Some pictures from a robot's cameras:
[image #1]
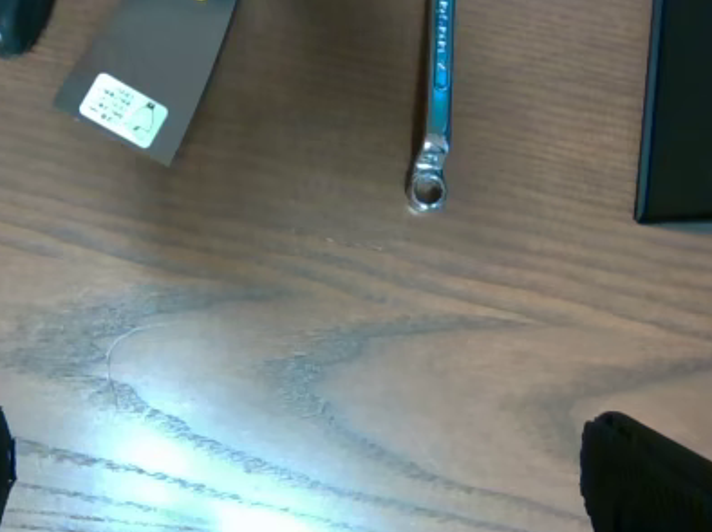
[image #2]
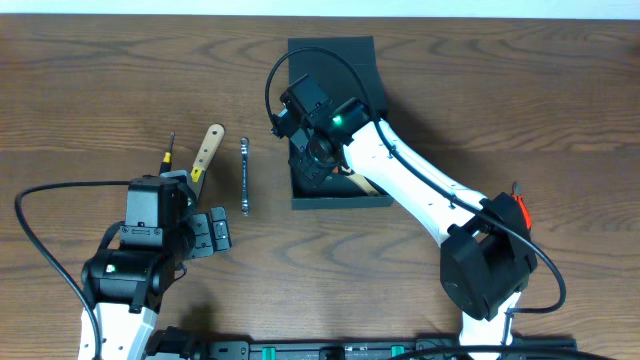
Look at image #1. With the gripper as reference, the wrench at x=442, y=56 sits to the right.
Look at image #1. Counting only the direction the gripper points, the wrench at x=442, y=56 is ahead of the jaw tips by 17.3 centimeters.
